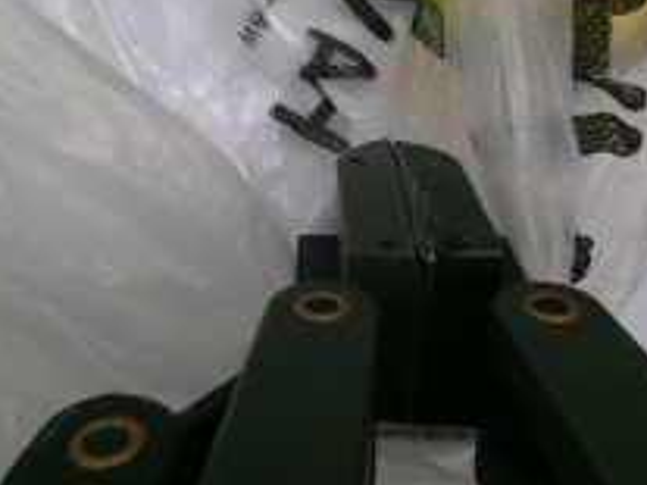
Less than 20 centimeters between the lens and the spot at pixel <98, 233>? Yes
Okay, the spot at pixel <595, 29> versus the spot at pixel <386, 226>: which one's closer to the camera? The spot at pixel <386, 226>
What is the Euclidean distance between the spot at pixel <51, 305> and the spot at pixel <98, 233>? ~1.2 centimeters
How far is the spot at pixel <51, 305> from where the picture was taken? ~10.0 centimeters
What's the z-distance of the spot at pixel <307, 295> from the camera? ~7.9 centimeters
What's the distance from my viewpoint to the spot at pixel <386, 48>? ~10.6 centimeters
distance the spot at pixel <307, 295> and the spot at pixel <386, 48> ~4.7 centimeters
